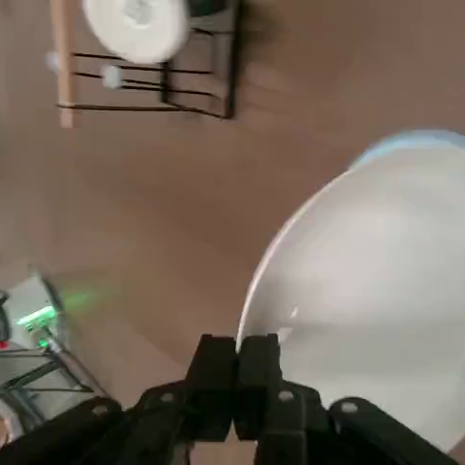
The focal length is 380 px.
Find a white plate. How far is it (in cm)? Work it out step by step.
Location: (142, 31)
Opposite edges: (93, 31), (188, 31)
Size in pixels = 188 - 93 = 95 px
Physical size ≈ 8.6 cm
Distance = focal length × physical size / size in pixels = 380 × 8.6 / 95 = 34.4 cm
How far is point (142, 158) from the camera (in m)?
0.61
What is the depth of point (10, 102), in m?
0.89
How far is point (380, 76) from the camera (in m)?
0.35
